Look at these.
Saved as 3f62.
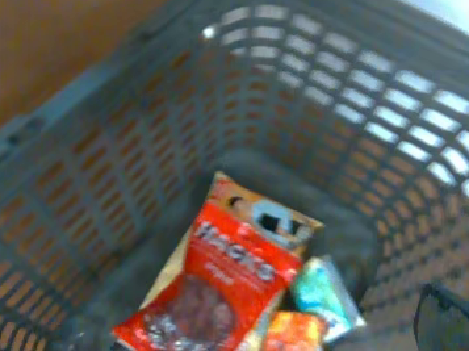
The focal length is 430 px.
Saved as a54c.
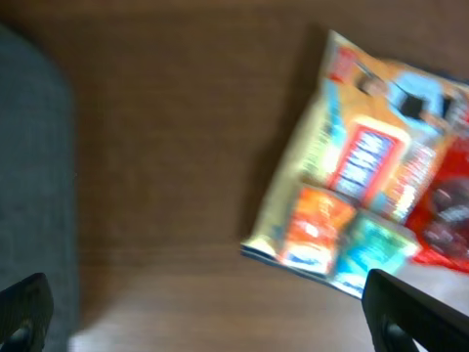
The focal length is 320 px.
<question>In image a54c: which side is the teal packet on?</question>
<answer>right</answer>
